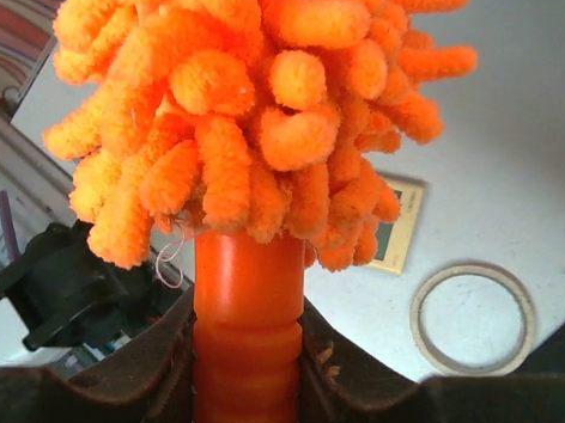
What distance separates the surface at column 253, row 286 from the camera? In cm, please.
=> 10.1 cm
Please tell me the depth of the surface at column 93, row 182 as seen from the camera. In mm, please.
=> 92 mm
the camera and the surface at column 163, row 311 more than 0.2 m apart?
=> yes
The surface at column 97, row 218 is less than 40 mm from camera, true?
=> no
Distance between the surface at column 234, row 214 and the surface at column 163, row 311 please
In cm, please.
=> 39.8 cm
